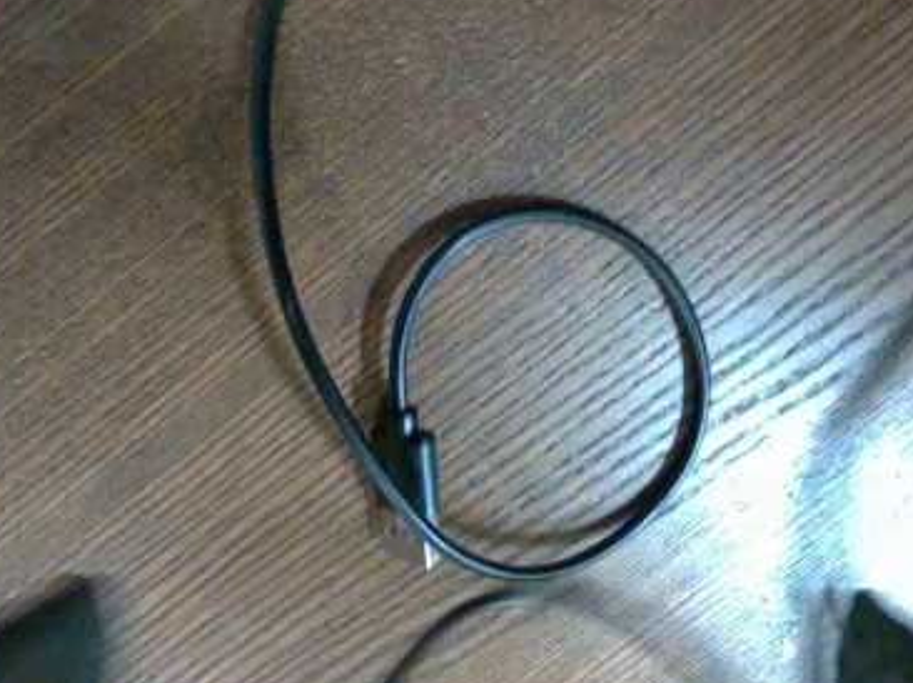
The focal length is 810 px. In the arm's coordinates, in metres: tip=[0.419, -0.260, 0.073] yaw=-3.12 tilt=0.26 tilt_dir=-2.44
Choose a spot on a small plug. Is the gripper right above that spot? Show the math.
Small plug: at (402, 444)
Going straight down, the gripper lands at: (402, 400)
Gap right in the image ≈ 0.000 m
Gap up in the image ≈ -0.009 m
Image right, in the arm's axes = (cos(yaw), sin(yaw)) = (cos(-3.12), sin(-3.12)) = (-1.000, -0.022)
Image up, in the arm's axes = (-sin(yaw), cos(yaw)) = (0.022, -1.000)
Move = gap right × image right + gap up × image up = 0.000 × (-1.000, -0.022) + (-0.009) × (0.022, -1.000) = (0.000, 0.009) m
Target = tip + move = (0.419, -0.260) + (0.000, 0.009) = (0.419, -0.251) m
Length of the move = √(0.000² + 0.009²) = 0.009 m
Lined up (within 0.02 m)? 0.009 < 0.02, so yes
